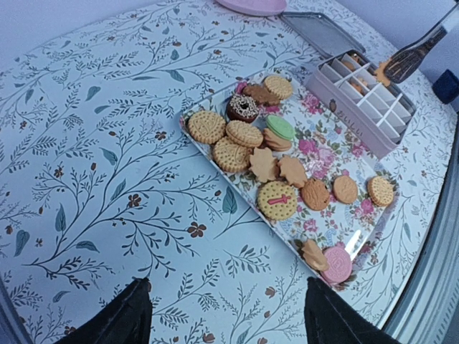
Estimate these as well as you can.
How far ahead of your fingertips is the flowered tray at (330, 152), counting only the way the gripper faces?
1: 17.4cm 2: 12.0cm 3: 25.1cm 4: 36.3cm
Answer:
3
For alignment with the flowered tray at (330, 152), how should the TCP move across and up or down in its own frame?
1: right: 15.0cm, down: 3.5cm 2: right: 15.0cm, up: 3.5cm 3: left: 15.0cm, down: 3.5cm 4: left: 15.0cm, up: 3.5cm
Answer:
1
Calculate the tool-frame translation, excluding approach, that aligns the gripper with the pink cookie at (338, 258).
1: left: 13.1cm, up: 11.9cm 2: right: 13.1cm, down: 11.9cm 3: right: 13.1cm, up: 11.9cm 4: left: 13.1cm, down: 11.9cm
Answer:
2
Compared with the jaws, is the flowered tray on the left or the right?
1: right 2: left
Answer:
1
